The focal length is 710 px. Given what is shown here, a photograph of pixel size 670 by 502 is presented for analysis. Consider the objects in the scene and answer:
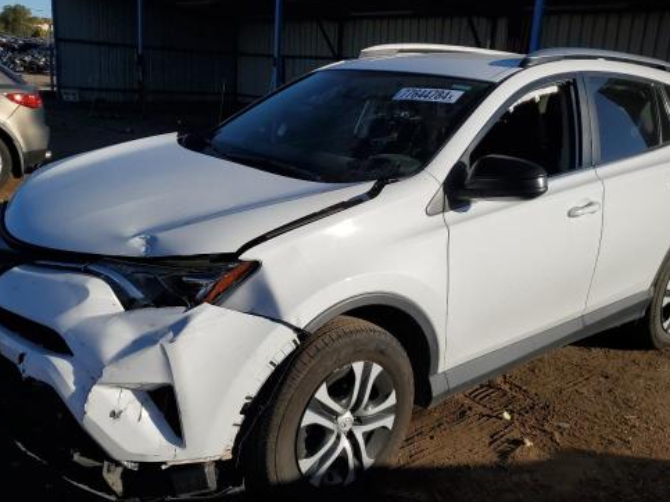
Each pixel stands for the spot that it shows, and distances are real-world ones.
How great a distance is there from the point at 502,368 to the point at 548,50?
66.8 inches

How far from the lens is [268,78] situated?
24.5 metres

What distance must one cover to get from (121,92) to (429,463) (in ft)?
70.4

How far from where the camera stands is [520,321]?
10.6ft

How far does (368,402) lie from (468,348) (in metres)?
0.57

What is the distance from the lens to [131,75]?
22.8 meters

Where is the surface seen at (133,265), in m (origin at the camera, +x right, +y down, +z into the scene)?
(-0.66, 0.05, 2.36)

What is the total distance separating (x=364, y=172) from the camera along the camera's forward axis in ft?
9.80

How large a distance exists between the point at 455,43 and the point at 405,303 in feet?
59.7

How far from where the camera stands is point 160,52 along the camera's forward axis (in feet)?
75.5

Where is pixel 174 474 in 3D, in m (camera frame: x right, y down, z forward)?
(-0.52, 0.72, 2.26)

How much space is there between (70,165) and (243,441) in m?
1.72

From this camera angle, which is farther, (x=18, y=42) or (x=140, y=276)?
(x=18, y=42)

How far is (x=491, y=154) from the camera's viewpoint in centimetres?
308

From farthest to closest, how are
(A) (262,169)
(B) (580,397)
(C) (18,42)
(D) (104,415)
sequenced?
(C) (18,42) > (B) (580,397) > (A) (262,169) > (D) (104,415)

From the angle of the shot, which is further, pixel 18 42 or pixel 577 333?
pixel 18 42

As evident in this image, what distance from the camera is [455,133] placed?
3007 mm

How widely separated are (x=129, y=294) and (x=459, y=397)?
2.07 meters

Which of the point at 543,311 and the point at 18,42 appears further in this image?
the point at 18,42

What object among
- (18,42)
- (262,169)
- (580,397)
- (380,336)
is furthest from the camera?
(18,42)

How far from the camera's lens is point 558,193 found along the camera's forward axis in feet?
10.8

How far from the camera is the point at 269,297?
7.59ft

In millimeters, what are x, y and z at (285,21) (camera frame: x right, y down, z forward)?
(-1639, -7537, 23819)
